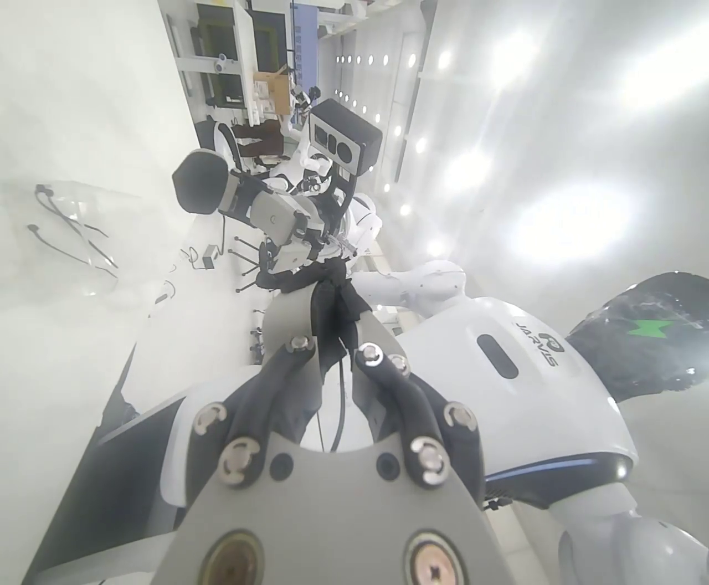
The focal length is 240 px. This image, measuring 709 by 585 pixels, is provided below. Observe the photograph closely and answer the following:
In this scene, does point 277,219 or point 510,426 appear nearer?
point 277,219

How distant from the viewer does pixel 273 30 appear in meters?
2.31

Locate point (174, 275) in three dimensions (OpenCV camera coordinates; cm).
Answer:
(-111.5, -10.3, 165.1)

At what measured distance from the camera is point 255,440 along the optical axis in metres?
0.06

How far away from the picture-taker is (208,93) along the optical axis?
8.256 ft

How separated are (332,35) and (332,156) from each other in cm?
760.0

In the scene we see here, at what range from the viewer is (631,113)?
8.781 ft

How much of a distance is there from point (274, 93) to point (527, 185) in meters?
3.69

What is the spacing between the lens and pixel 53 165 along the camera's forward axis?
0.22 meters

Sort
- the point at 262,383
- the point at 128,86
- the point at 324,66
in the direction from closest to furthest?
the point at 262,383 < the point at 128,86 < the point at 324,66

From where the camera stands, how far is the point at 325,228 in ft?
0.94

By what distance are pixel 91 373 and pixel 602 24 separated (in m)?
5.15

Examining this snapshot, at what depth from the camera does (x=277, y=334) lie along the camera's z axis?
0.367 ft

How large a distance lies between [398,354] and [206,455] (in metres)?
0.07

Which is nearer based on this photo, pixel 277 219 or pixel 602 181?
pixel 277 219

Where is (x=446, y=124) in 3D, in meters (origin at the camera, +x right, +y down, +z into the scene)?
(1.931, -3.033, 4.518)

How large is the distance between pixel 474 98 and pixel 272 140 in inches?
145.50

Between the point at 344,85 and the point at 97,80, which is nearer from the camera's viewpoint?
the point at 97,80

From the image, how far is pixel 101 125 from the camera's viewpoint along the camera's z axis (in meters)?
0.28

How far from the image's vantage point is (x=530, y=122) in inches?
139.31

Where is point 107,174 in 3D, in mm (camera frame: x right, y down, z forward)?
(-265, -131, 280)

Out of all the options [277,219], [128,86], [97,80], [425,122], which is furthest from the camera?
[425,122]

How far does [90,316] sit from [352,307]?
28.0 cm
